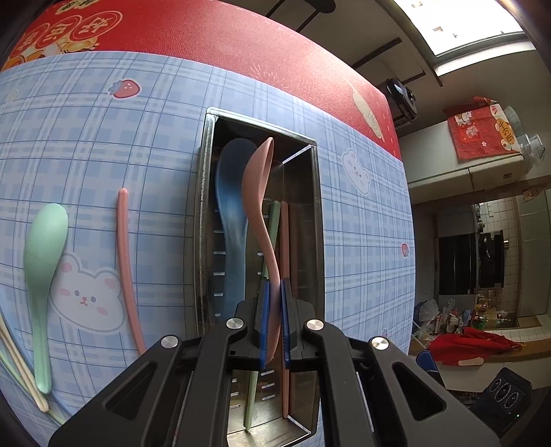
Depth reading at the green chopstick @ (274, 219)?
It's about 0.180 m away.
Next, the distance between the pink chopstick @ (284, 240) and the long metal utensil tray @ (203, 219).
roughly 0.086 m
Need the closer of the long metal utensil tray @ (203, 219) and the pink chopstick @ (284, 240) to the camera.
It looks like the long metal utensil tray is nearer.
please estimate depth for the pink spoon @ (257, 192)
Around 0.120 m.
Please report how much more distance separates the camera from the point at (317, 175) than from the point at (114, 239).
It's 0.051 m deeper.
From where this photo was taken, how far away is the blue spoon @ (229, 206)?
That's 0.147 m.
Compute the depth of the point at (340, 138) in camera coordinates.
Estimated at 0.262 m.
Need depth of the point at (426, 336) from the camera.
The camera is 1.698 m from the point at (426, 336).
